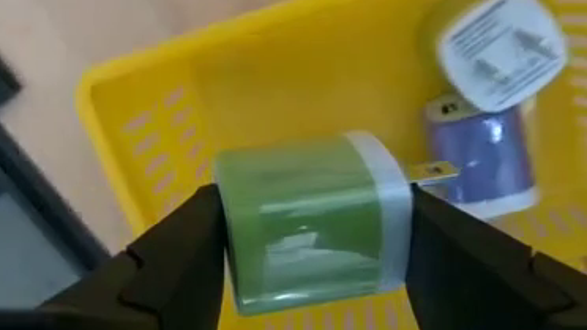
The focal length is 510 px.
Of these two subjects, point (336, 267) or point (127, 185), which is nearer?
point (336, 267)

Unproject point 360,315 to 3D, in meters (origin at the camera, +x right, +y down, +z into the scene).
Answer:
(0.023, 0.052, 0.185)

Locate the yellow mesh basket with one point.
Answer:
(226, 84)

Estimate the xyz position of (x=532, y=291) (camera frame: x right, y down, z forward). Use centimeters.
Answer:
(2.9, 1.5, 6.7)

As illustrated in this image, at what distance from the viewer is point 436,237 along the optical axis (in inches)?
3.43

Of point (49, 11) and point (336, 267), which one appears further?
point (49, 11)

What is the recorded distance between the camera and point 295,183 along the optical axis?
101mm

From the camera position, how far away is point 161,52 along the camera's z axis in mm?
132

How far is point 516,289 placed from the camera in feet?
0.219

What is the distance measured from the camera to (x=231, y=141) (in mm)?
202

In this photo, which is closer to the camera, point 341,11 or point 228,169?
point 228,169

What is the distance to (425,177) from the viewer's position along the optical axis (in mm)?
171

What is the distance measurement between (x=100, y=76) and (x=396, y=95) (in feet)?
0.355

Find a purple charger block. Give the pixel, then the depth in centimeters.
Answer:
[483, 155], 17.1 centimeters

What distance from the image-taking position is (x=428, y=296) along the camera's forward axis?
0.091 meters

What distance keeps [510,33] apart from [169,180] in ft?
0.380

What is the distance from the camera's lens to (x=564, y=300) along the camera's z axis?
0.211ft

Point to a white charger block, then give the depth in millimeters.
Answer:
[497, 46], 151 millimeters

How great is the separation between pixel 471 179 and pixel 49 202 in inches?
6.70

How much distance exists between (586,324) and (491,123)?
118mm
